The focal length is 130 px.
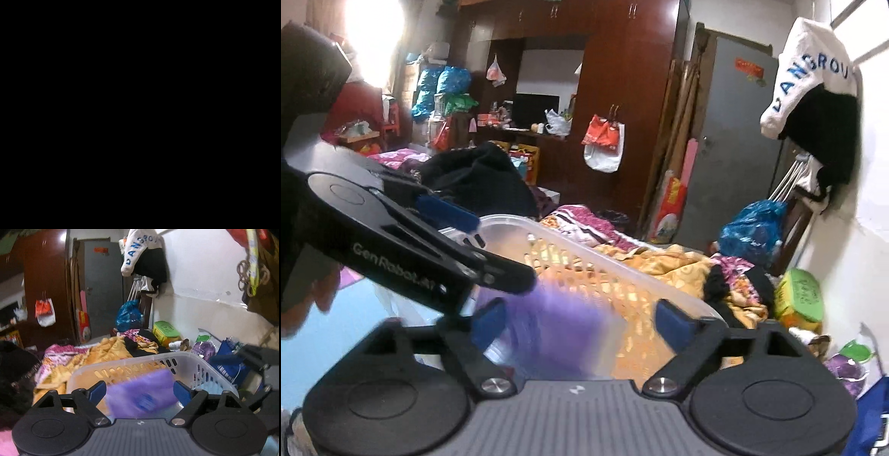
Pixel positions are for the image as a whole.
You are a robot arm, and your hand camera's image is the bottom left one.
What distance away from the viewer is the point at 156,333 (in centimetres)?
123.0

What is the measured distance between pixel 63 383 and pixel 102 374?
1.913 ft

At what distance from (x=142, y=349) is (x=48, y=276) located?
1915 millimetres

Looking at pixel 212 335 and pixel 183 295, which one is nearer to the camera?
pixel 212 335

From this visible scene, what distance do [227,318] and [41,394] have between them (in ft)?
4.12

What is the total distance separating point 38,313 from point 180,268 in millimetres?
2077

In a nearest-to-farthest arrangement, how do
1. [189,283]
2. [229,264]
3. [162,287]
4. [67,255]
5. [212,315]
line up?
[229,264] → [212,315] → [189,283] → [162,287] → [67,255]

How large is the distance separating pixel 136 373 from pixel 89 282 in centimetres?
238.5

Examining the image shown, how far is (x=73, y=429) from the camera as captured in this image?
0.161ft

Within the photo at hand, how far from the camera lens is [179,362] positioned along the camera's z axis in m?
0.31

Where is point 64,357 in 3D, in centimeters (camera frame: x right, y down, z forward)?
(-60.6, 4.1, 93.4)

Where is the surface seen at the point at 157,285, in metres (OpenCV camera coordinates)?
(0.181, -0.686, 1.175)

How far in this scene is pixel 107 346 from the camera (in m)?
1.09

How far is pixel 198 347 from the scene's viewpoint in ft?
2.92

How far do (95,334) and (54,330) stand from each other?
86.2 cm

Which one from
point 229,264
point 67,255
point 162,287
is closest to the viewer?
point 229,264

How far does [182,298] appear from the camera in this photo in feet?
3.41

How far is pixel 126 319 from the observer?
1460 mm

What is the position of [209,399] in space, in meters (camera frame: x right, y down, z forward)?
(0.056, 0.037, 0.089)

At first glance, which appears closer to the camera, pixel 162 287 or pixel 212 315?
pixel 212 315

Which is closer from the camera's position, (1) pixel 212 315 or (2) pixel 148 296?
(1) pixel 212 315

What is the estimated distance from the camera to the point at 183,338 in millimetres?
1142

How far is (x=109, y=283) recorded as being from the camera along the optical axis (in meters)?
2.21
